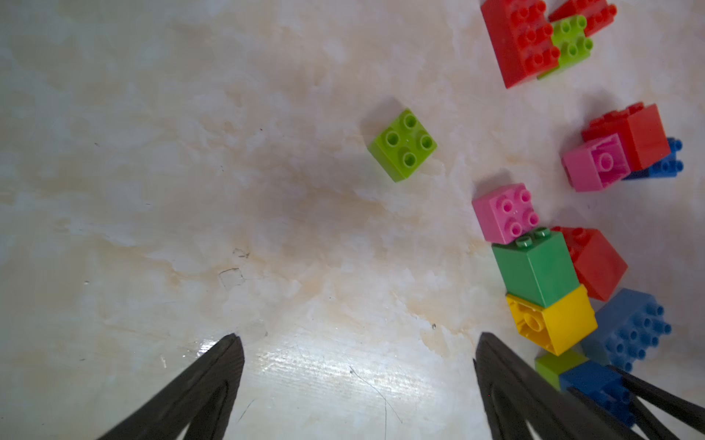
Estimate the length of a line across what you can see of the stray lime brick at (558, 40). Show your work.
Physical size ≈ 3.0 cm
Edges: (553, 26), (569, 66)
Apparent size = √((569 − 553)² + (66 − 26)²) = 43 px
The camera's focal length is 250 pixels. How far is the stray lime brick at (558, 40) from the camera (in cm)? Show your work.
Distance from the camera = focal length × physical size ÷ apparent size = 250 × 3.0 ÷ 43 = 17.4 cm
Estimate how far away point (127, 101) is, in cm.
14.2
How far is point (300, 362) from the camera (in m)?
0.16
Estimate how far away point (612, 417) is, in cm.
14.8
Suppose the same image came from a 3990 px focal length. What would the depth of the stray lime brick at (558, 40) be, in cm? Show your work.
Distance from the camera = focal length × physical size ÷ apparent size = 3990 × 3.0 ÷ 43 = 278.4 cm
